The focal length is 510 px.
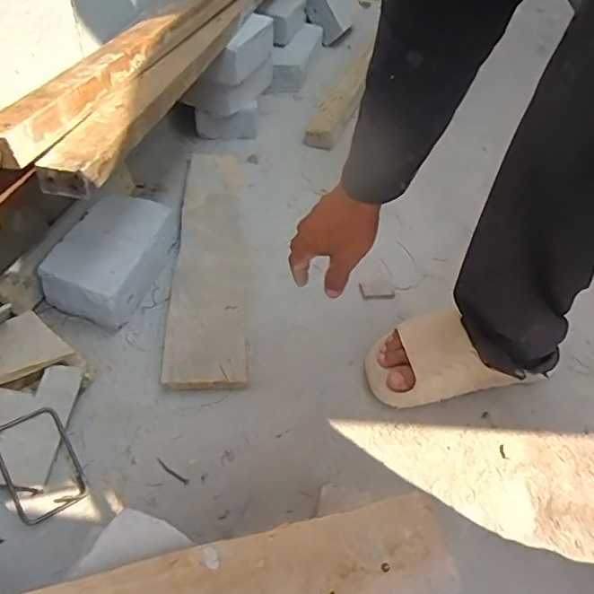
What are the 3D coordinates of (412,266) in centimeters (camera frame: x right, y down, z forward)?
(20.2, -5.3, 89.7)

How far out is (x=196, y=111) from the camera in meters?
1.101

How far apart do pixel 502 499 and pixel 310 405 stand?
261mm

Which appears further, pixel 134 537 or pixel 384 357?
pixel 384 357

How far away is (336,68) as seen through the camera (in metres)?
1.544

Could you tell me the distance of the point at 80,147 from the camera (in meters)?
0.596

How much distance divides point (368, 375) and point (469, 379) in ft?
0.457

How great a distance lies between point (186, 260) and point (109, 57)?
30.8 cm

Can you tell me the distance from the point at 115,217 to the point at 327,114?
60.0 centimetres

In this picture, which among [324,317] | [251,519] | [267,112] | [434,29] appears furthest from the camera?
[267,112]

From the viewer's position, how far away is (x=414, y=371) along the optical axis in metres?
0.685

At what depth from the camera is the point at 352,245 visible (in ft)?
1.764

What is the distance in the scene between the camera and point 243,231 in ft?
3.052

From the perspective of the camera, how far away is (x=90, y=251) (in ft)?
2.457

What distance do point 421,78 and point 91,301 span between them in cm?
51.6

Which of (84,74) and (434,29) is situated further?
(84,74)

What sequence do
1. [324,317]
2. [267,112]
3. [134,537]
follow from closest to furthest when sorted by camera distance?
1. [134,537]
2. [324,317]
3. [267,112]

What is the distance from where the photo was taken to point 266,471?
623mm

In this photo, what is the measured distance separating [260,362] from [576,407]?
450 millimetres

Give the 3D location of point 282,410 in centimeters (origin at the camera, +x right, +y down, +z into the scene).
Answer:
(-2.0, 15.1, 68.5)

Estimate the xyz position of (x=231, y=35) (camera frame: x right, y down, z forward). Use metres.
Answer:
(-0.123, -0.493, 0.967)

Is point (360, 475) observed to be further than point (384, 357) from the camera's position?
No

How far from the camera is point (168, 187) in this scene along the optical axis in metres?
1.001
